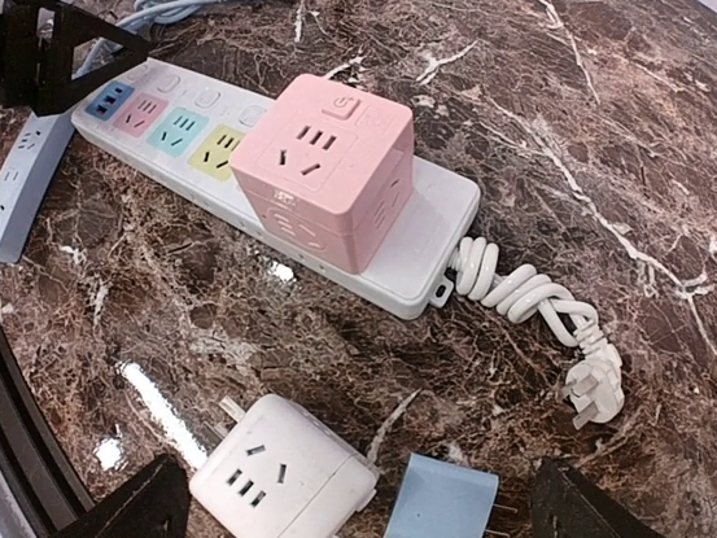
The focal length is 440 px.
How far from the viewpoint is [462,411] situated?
0.212 metres

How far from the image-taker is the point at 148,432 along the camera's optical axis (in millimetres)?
219

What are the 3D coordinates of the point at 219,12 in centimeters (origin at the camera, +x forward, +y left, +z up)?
(35.8, 13.2, 24.2)

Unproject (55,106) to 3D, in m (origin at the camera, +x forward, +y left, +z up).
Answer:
(0.211, 0.182, 0.096)

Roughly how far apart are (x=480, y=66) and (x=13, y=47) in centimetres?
31.4

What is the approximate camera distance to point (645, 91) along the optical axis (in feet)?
0.927

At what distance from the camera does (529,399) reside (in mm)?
210

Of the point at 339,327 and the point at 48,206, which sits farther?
the point at 48,206

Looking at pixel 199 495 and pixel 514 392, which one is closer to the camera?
pixel 199 495

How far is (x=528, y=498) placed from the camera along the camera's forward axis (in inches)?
7.50

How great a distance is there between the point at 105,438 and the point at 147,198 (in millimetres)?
159

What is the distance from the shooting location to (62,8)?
7.12 inches

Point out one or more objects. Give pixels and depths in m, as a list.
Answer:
- white cube adapter (282, 477): 0.154 m
- white power strip (427, 227): 0.218 m
- marble table (632, 117): 0.273 m
- small blue adapter (440, 506): 0.171 m

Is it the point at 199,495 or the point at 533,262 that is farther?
the point at 533,262

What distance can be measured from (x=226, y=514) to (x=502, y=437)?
5.33 inches

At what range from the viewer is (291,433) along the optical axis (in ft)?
0.527

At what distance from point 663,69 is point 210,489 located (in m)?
0.432

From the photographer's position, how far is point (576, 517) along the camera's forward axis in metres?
0.071
